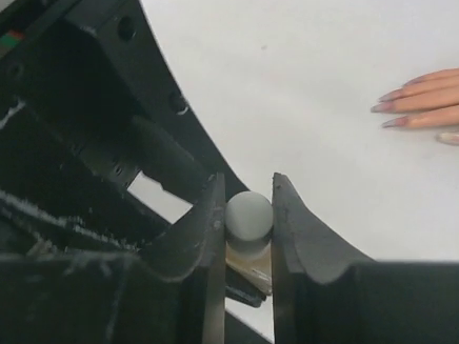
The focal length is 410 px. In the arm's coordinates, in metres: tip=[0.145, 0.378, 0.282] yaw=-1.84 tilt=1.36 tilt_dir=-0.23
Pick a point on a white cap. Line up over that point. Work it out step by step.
White cap: pixel (251, 218)
Going straight down, the gripper lands at: (310, 282)
Gap right in the image ≈ 0.005 m (measured parallel to the ground, though from here the point appears left of the landing spot)
Gap up in the image ≈ -0.019 m (measured parallel to the ground, though from here the point appears above the landing spot)
Image right, in the arm's axes = (cos(yaw), sin(yaw)) = (cos(-1.84), sin(-1.84)) = (-0.266, -0.964)
Image up, in the arm's axes = (-sin(yaw), cos(yaw)) = (0.964, -0.266)
Move = gap right × image right + gap up × image up = 0.005 × (-0.266, -0.964) + (-0.019) × (0.964, -0.266) = (-0.020, 0.000) m
New position = tip + move = (0.145, 0.378) + (-0.020, 0.000) = (0.125, 0.378) m
Length of the move = √((-0.020)² + 0.000²) = 0.02000 m
Lined up before the move (within 0.02 m)? 0.02000 ≥ 0.02, so no
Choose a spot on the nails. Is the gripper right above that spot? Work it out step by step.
Nails: pixel (397, 121)
Going straight down, the gripper lands at: (310, 282)
Gap right in the image ≈ 0.098 m
Gap up in the image ≈ 0.149 m
Image right, in the arm's axes = (cos(yaw), sin(yaw)) = (cos(-1.84), sin(-1.84)) = (-0.266, -0.964)
Image up, in the arm's axes = (-sin(yaw), cos(yaw)) = (0.964, -0.266)
Move = gap right × image right + gap up × image up = 0.098 × (-0.266, -0.964) + 0.149 × (0.964, -0.266) = (0.118, -0.134) m
New position = tip + move = (0.145, 0.378) + (0.118, -0.134) = (0.263, 0.244) m
Length of the move = √(0.118² + (-0.134)²) = 0.179 m
Lined up (within 0.02 m)? 0.179 ≥ 0.02, so no
